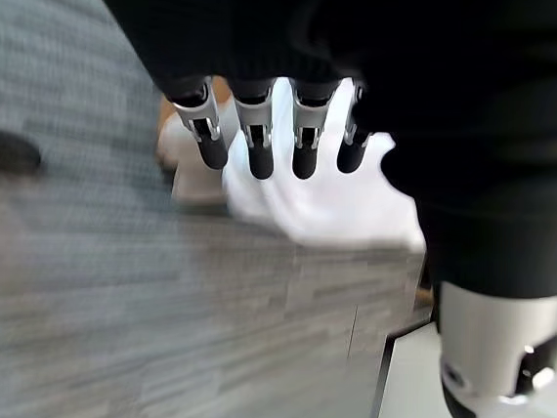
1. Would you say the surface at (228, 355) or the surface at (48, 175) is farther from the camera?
the surface at (228, 355)
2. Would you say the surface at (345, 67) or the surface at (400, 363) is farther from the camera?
the surface at (400, 363)
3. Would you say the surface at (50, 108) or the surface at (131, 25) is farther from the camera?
the surface at (50, 108)
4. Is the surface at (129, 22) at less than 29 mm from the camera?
no
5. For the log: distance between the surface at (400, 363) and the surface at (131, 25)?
approximately 1538 mm
